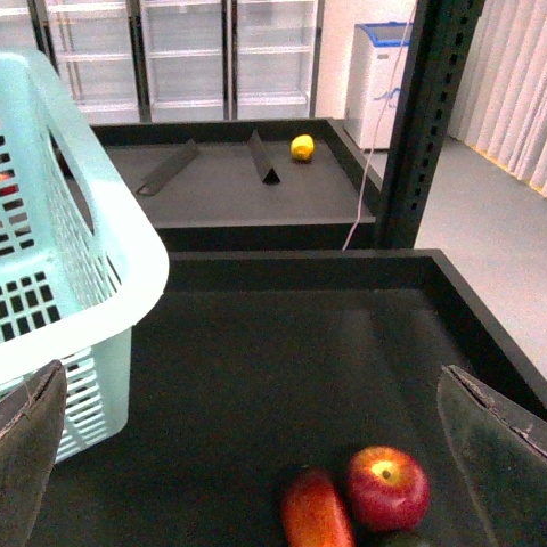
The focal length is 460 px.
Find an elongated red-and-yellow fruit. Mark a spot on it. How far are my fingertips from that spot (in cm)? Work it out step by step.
Where the fingertips would meet: pixel (250, 381), depth ~ 10.0 cm
Elongated red-and-yellow fruit: pixel (316, 514), depth ~ 42.6 cm
Ahead = object depth - fingertip depth = 42.6 - 10.0 = 32.6 cm
Right of the fingertips ~ 8.8 cm
Down from the fingertips ~ 20.0 cm
Distance = sqrt(ahead**2 + right**2 + down**2) = sqrt(32.6**2 + 8.8**2 + 20.0**2) = 39.2 cm
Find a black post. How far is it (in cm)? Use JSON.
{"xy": [425, 114], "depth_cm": 65.9}
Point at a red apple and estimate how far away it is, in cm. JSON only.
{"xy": [388, 489], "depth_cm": 43.3}
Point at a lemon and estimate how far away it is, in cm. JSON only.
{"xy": [304, 147], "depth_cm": 127.0}
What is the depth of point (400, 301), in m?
0.759
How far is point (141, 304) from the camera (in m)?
0.193
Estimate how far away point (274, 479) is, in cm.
48.9
